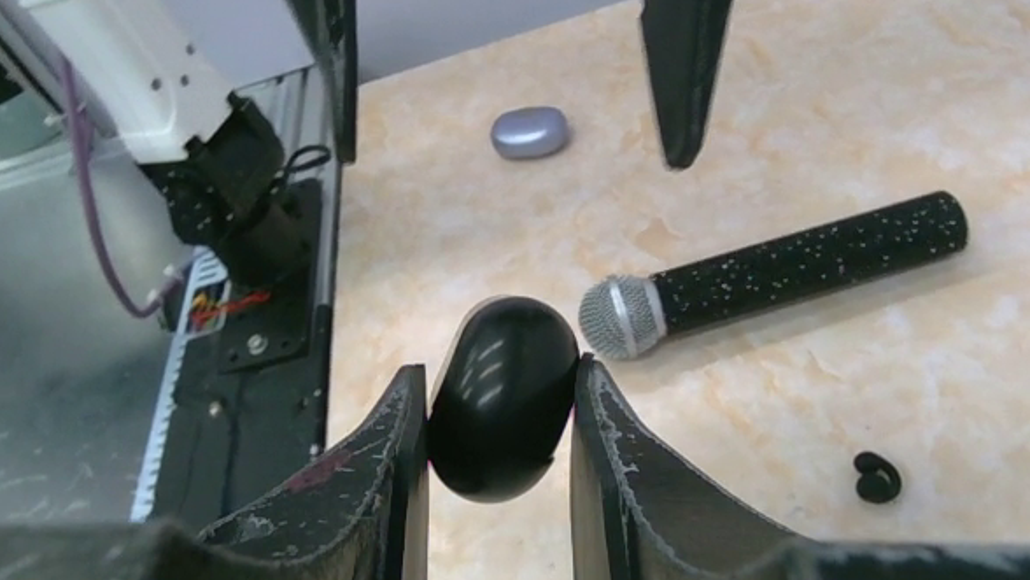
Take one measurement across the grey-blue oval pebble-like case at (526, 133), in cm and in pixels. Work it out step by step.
Real size ~ 6.6 cm
Endpoints: (490, 138), (570, 129)
Apparent size = sqrt((570 - 490)**2 + (138 - 129)**2) = 81 px
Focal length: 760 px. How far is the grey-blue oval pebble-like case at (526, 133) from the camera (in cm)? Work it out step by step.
Distance from the camera = focal length * real size / apparent size = 760 * 6.6 / 81 = 61.9 cm
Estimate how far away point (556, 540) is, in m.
0.409
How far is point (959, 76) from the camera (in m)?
0.559
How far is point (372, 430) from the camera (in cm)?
10.5
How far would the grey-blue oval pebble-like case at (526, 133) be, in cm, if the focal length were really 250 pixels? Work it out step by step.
Distance from the camera = focal length * real size / apparent size = 250 * 6.6 / 81 = 20.4 cm
